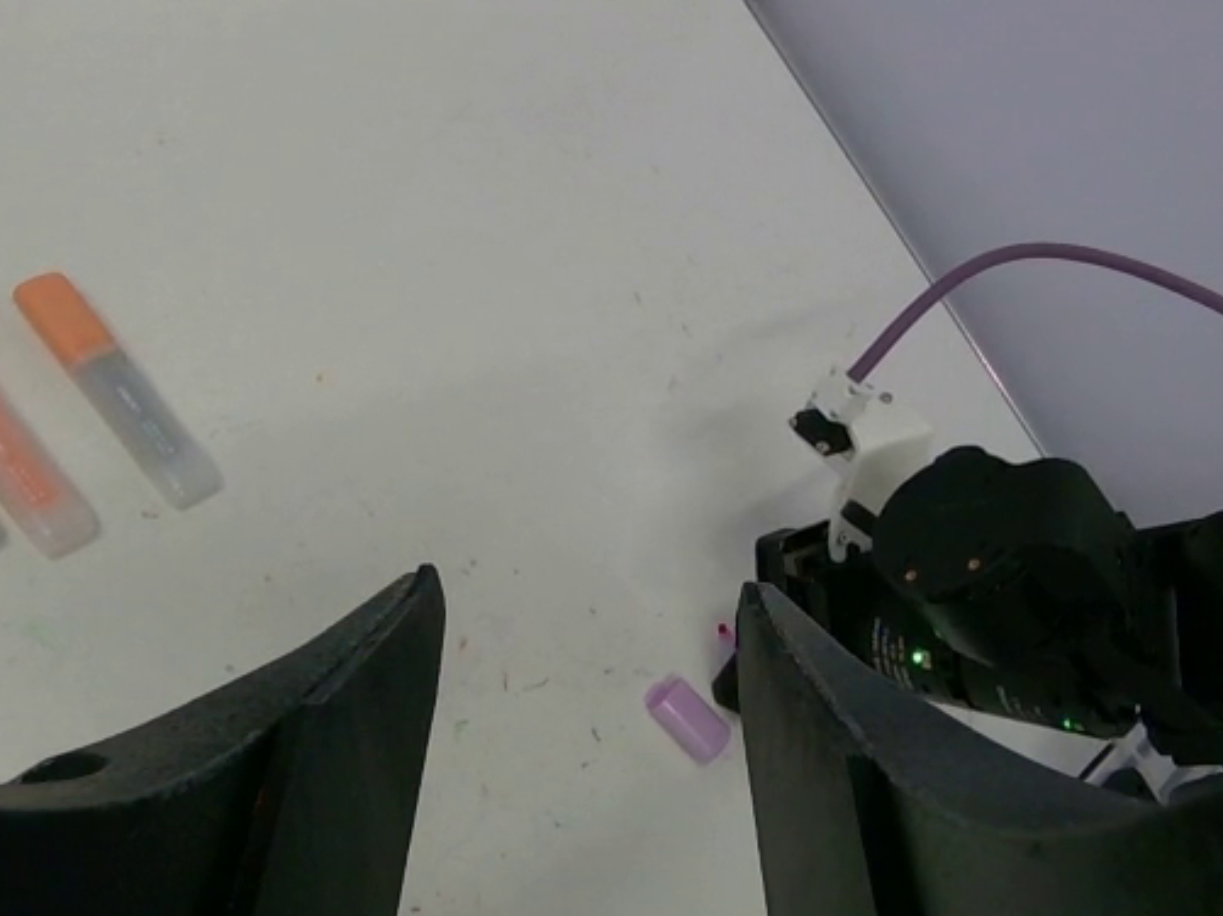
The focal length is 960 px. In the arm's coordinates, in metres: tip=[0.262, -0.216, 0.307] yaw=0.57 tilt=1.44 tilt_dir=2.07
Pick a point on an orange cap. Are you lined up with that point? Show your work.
Orange cap: at (54, 308)
Spot straight below the gripper: (260, 867)
Error right in the picture ≈ -0.134 m
Error up in the picture ≈ 0.211 m
Picture right, in the arm's axes = (cos(yaw), sin(yaw)) = (cos(0.57), sin(0.57)) = (0.842, 0.540)
Picture up, in the arm's axes = (-sin(yaw), cos(yaw)) = (-0.540, 0.842)
Move = error right · picture right + error up · picture up = -0.134 · (0.842, 0.540) + 0.211 · (-0.540, 0.842) = (-0.227, 0.105) m
New position = tip + move = (0.262, -0.216) + (-0.227, 0.105) = (0.035, -0.111) m
Distance to move = √((-0.227)² + 0.105²) = 0.250 m
Lined up (within 0.02 m)? 0.250 ≥ 0.02, so no
